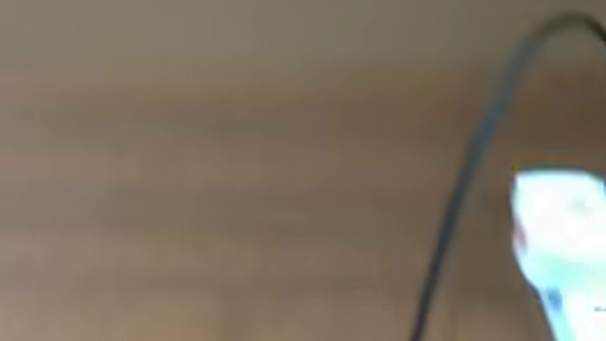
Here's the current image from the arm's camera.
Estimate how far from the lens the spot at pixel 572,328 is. Looks like 33.7 centimeters.
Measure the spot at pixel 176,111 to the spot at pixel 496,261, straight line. Approximately 26.8 centimeters.
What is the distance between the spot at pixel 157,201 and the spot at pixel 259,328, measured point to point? Straight line: 12.7 centimeters.
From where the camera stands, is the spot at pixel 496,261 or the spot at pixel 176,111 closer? The spot at pixel 496,261, by the look of it.
